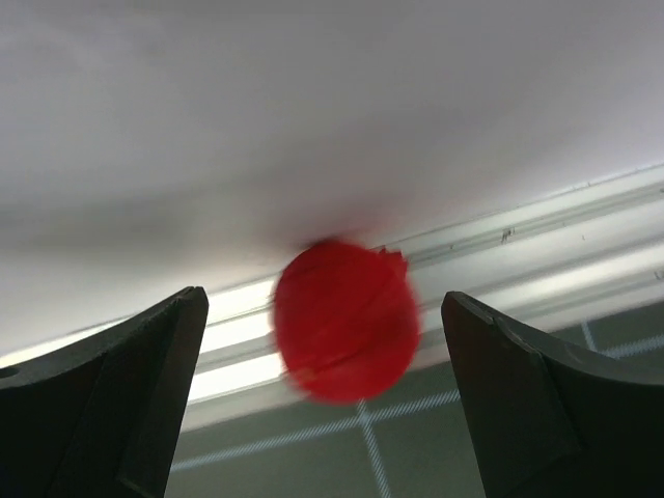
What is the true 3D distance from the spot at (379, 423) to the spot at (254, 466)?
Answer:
6.2 cm
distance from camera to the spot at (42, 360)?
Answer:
8.5 cm
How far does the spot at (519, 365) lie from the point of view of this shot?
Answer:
9.1 cm
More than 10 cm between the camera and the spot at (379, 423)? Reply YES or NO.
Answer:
YES
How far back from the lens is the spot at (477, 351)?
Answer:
11.6 cm
